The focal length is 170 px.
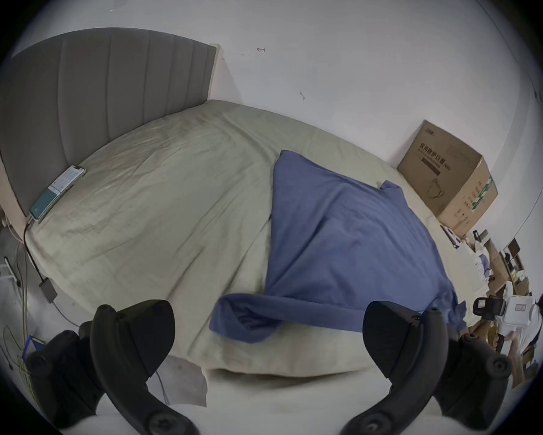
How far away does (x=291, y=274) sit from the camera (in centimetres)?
21.7

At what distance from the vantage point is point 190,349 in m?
0.12

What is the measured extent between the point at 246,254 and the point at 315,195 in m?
0.22

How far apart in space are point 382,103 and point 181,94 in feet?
3.95

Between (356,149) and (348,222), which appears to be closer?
(348,222)

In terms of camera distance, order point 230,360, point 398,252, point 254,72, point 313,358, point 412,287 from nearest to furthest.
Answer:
point 230,360
point 313,358
point 412,287
point 398,252
point 254,72

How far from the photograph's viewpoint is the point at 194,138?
42.5 centimetres

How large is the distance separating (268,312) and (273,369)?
0.213 ft

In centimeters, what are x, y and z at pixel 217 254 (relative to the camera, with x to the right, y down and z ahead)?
(-6.8, 4.7, 20.9)

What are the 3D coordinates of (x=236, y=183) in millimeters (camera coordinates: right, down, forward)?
(-68, -65, 325)

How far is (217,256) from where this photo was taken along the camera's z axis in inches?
8.16

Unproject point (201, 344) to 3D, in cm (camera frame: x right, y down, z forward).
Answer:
(-6.9, 12.5, 13.0)

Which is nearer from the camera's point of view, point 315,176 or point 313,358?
point 313,358

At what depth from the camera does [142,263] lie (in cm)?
16.5

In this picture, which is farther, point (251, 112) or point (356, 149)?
point (356, 149)

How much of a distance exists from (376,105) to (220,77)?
1038mm

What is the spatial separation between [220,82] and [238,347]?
126.0cm

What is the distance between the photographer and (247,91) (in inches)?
35.42

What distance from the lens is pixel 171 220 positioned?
0.22m

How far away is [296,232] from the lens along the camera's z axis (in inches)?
10.89

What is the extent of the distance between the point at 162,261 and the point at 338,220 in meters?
0.31

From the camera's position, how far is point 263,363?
0.439 ft

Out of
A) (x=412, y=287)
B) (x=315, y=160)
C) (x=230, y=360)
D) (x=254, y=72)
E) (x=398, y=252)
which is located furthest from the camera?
(x=254, y=72)
